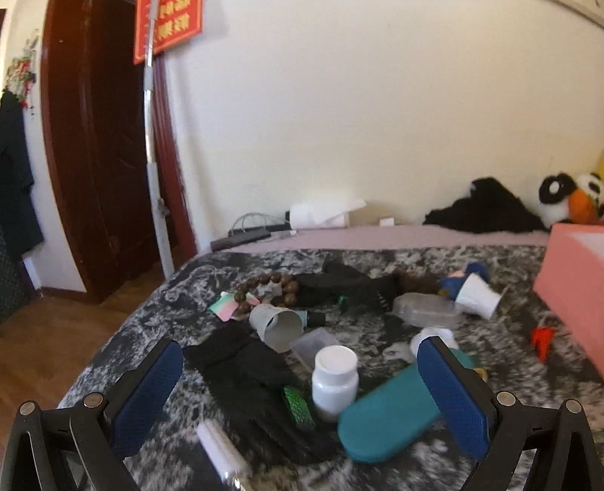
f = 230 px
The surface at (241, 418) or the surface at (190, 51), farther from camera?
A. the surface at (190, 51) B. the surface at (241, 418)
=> A. the surface at (190, 51)
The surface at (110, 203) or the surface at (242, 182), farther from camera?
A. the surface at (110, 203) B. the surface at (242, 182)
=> A. the surface at (110, 203)
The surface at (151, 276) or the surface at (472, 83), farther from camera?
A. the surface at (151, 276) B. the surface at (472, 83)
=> A. the surface at (151, 276)
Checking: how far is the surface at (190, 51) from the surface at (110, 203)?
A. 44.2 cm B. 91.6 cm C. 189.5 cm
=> B. 91.6 cm
